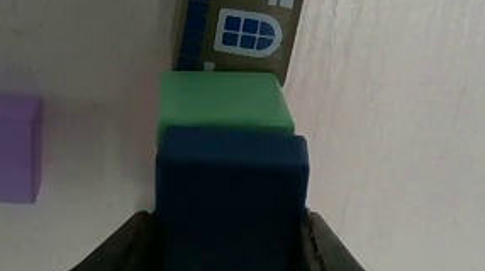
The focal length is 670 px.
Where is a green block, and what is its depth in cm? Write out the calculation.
Pixel: (222, 102)
Edges: (160, 109), (283, 97)
Apparent span = sqrt((283 - 160)^2 + (109 - 97)^2) = 124 px
True span ≈ 2.8 cm
Distance = focal length * true span / apparent span = 670 * 2.8 / 124 = 15.1 cm
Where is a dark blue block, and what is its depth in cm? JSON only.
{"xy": [231, 192], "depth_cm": 13.4}
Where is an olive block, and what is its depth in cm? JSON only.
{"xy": [239, 14], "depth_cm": 16.3}
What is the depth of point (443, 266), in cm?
24.5
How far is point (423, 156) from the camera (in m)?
0.222
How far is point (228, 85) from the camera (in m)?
0.160
